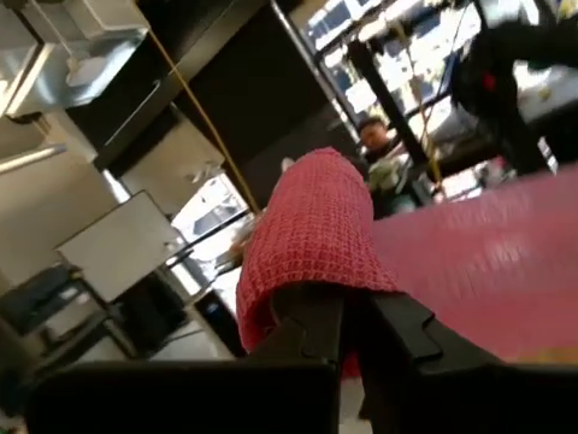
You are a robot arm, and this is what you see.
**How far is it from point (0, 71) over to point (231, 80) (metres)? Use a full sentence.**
A straight line from point (0, 71) to point (231, 80) would be 1.754 m long.

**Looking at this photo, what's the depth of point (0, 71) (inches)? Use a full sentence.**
From the viewpoint of this photo, point (0, 71) is 116.3 in away.

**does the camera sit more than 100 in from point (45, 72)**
yes

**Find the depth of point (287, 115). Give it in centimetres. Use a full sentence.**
The camera sees point (287, 115) at a depth of 356.9 cm.

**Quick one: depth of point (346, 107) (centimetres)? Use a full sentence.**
The estimated depth of point (346, 107) from the camera is 331.8 cm.

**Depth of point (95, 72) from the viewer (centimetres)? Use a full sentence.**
The camera is separated from point (95, 72) by 376.5 cm.

